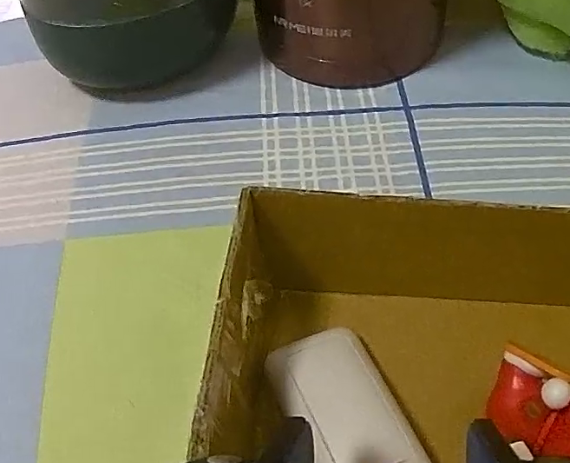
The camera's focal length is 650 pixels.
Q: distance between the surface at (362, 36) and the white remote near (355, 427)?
~20.3 cm

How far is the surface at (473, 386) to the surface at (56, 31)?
~26.3 cm

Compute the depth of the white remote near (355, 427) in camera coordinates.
~20.9 cm

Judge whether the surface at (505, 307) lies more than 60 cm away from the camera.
no

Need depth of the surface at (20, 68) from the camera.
~37.9 cm

